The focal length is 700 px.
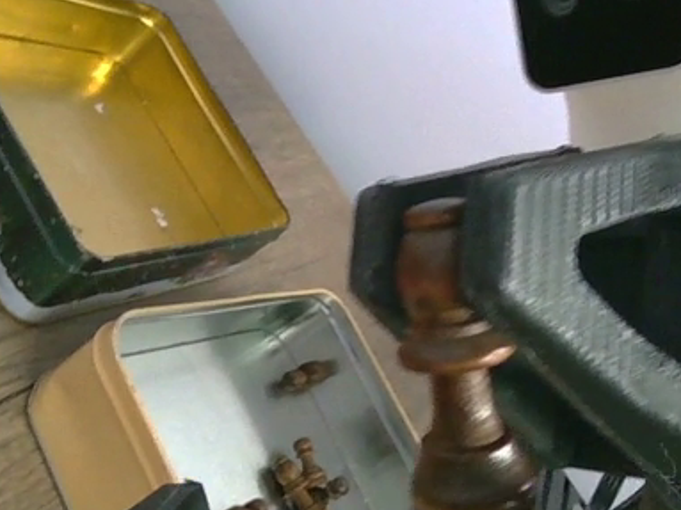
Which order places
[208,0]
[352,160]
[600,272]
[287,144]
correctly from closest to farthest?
[600,272] < [287,144] < [208,0] < [352,160]

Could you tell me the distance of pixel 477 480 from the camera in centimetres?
8.4

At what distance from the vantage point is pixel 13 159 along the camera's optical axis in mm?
305

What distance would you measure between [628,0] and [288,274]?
1.281 ft

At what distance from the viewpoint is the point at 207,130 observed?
1.526 feet

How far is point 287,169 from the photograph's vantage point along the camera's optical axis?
60.6cm

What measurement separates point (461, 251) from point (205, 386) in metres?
0.324

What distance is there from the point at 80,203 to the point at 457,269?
1.134ft

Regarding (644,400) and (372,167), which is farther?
(372,167)

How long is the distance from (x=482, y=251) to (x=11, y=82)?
0.392m

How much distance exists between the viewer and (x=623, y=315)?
0.126m

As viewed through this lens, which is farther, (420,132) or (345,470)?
(420,132)

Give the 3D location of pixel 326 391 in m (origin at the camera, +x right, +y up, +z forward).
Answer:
(-0.008, -0.087, 0.444)

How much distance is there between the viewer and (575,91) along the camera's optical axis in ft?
0.545

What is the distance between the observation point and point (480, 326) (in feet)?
0.270

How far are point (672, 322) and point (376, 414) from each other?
1.061ft

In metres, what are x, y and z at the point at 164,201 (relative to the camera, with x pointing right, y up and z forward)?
(-0.107, 0.033, 0.446)

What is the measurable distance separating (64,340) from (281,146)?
323mm

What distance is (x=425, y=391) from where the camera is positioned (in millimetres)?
582

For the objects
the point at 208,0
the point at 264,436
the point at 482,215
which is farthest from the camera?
the point at 208,0

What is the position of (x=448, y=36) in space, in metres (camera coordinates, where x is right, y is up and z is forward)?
(0.104, 0.209, 0.661)

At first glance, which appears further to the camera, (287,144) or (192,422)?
(287,144)

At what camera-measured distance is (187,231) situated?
445 millimetres
